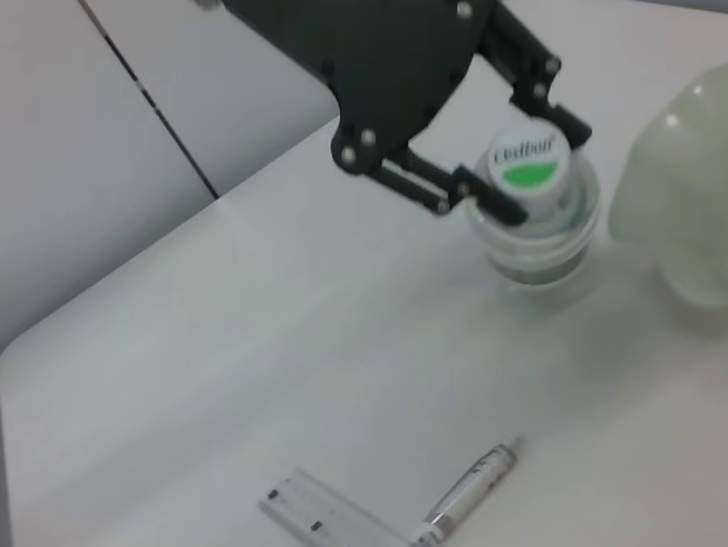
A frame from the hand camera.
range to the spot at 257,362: 0.60 m
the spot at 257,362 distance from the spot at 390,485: 0.17 m
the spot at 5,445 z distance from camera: 0.67 m
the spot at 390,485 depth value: 0.45 m
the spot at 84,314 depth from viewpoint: 0.79 m
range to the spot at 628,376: 0.44 m
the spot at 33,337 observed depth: 0.80 m
